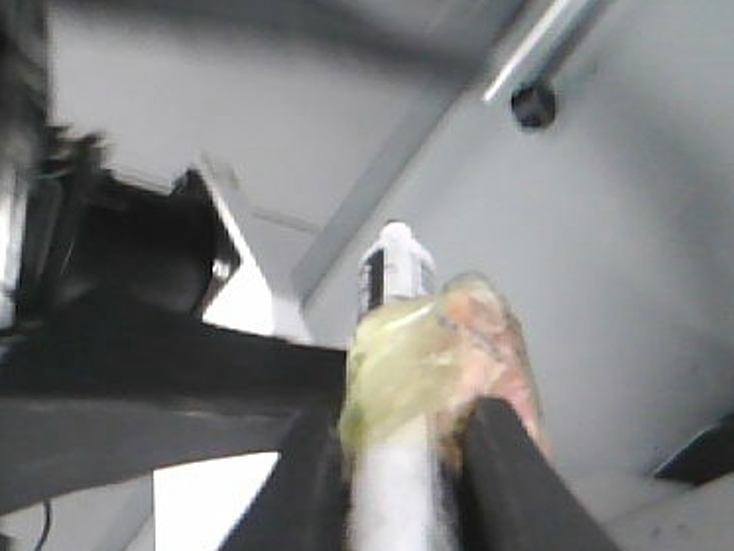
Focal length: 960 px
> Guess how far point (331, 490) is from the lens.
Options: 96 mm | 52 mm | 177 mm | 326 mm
96 mm
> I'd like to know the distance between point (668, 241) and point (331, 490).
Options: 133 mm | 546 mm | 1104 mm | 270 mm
1104 mm
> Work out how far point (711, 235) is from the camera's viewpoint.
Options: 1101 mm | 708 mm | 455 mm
1101 mm
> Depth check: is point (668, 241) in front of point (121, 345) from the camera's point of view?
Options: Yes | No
No
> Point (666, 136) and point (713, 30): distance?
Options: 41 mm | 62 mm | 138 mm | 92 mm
138 mm
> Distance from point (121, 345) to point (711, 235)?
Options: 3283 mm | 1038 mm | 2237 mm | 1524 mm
1038 mm
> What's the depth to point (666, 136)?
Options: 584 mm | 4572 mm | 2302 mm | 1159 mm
1159 mm
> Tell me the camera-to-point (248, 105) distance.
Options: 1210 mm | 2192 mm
1210 mm
